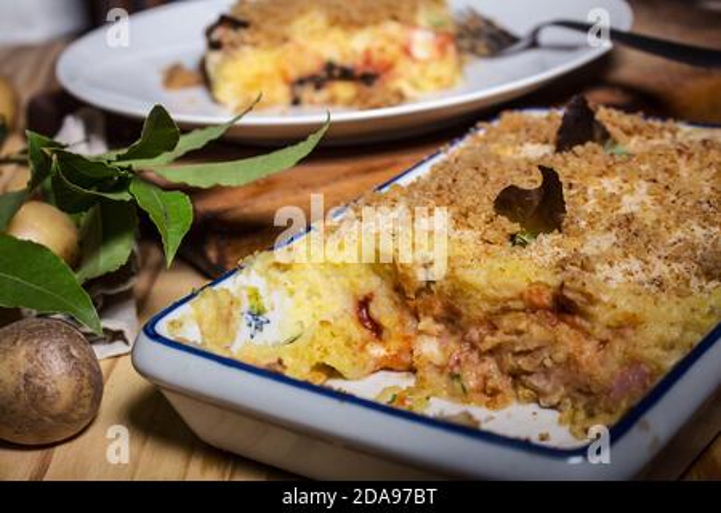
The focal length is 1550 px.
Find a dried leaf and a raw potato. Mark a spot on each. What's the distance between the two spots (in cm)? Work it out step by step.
Dried leaf: pixel (534, 206), depth: about 74.3 cm
Raw potato: pixel (47, 230), depth: about 81.7 cm
Offset across the image: about 24.8 cm
Depth offset = 81.7 - 74.3 = 7.4 cm
Straight-line distance = sqrt(offset across the image^2 + depth offset^2) = sqrt(24.8^2 + 7.4^2) = 25.9 cm
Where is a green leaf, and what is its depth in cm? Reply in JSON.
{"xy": [241, 165], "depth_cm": 80.5}
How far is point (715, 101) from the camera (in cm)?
102.3
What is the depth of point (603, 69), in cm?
109.5
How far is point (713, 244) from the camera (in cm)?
72.4
